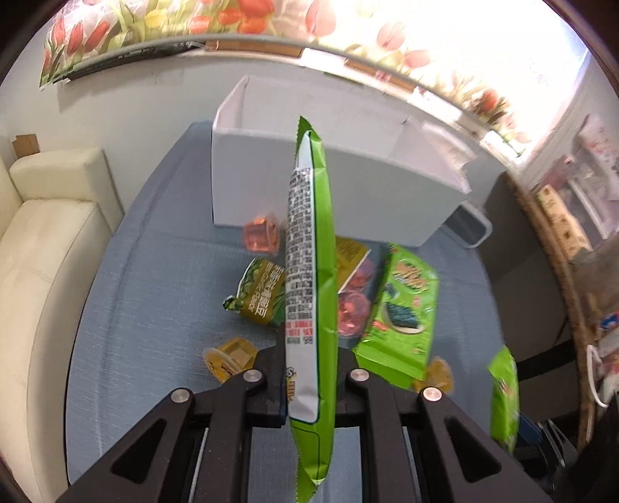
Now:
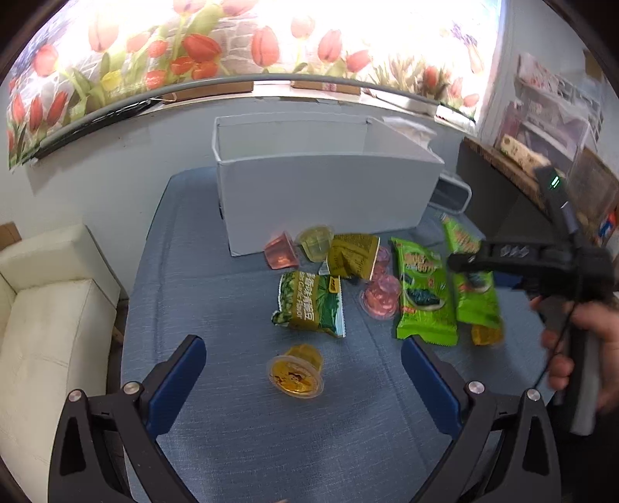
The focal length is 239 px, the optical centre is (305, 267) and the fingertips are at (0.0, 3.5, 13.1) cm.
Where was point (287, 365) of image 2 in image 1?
[221, 360]
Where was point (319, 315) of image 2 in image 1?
[272, 313]
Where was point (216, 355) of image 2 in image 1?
[164, 320]
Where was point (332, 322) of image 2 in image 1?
[284, 324]
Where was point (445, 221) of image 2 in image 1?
[452, 251]
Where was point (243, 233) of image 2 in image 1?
[230, 204]
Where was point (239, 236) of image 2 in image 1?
[224, 206]
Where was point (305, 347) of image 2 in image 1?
[247, 344]
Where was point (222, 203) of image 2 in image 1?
[211, 169]
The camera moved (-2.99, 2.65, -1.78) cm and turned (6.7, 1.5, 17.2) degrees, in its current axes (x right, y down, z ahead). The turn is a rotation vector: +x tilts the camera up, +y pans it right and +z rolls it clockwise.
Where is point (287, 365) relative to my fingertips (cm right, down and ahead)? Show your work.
Match in image 1: (221, 360)
Lens distortion: too large to triangulate
Estimated depth ≈ 16.3 cm
Right of the camera ≈ -1.3 cm
Down from the camera ≈ 7.2 cm
Offset = (right, down, depth) − fingertips = (-1.3, 7.2, 16.3) − (0.0, 3.5, 13.1) = (-1.3, 3.7, 3.2) cm
If I closed now, would that point be between the fingertips? no
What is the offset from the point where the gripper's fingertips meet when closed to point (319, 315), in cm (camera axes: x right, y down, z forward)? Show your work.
Match in image 1: (272, 313)
Lens distortion: small
Corrected for the turn = (272, 313) rotated by (-6.7, -1.5, -17.2) degrees = (284, 352)
Parallax in y = 352 − 315 = 37 px
Pixels from centre = 352 − 267 = 85 px
Depth = (focal length × move down − pixels from centre × move ahead) / parallax = (239 × 2.65 − 85 × (-1.78)) / 37 = (633.35 − (-151.3)) / 37 = 784.65 / 37 = 21.2 cm
Right of the camera = (x − centre x) × depth / focal length = (319 − 305) × 21.2 / 239 = 1.2 cm
Down from the camera = (y − centre y) × depth / focal length = (315 − 267) × 21.2 / 239 = 4.3 cm
Offset = (right, down, depth) − fingertips = (1.2, 4.3, 21.2) − (0.0, 3.5, 13.1) = (1.2, 0.8, 8.1) cm
If I closed now, would that point be between the fingertips? no
